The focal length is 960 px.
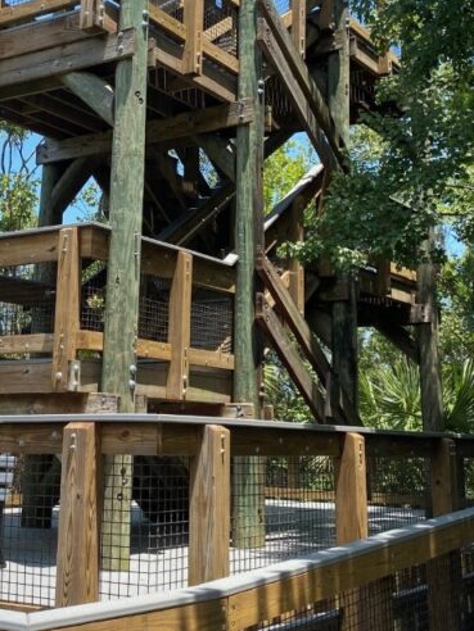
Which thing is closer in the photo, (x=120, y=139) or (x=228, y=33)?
(x=120, y=139)

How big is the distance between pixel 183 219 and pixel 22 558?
5080mm

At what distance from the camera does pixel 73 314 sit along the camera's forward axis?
6.65 metres

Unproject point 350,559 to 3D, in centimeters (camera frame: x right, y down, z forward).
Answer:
(44, 96, 402)

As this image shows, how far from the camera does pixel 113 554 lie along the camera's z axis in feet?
16.9

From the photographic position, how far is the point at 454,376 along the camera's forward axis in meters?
16.0

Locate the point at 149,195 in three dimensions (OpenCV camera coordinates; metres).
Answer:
(-1.00, -1.38, 10.97)

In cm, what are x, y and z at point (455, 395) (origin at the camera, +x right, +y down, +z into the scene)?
(334, 120, 1537)

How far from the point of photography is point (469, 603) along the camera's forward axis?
5610mm

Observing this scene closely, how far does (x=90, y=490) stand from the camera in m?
3.72

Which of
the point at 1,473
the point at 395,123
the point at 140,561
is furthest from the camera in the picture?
the point at 395,123

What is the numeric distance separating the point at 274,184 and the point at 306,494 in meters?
20.1

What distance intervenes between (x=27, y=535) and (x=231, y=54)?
4767 millimetres

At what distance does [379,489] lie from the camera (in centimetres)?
548

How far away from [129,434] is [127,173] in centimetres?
380

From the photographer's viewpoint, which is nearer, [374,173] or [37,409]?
[37,409]

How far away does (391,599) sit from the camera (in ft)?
14.5

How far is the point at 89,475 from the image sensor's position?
370cm

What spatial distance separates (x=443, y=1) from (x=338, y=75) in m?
4.09

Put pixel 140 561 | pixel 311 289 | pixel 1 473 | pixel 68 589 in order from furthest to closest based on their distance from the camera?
pixel 311 289
pixel 1 473
pixel 140 561
pixel 68 589

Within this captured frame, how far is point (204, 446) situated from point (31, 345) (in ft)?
11.0

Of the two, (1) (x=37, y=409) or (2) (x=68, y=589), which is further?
(1) (x=37, y=409)

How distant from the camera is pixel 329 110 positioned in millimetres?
11140
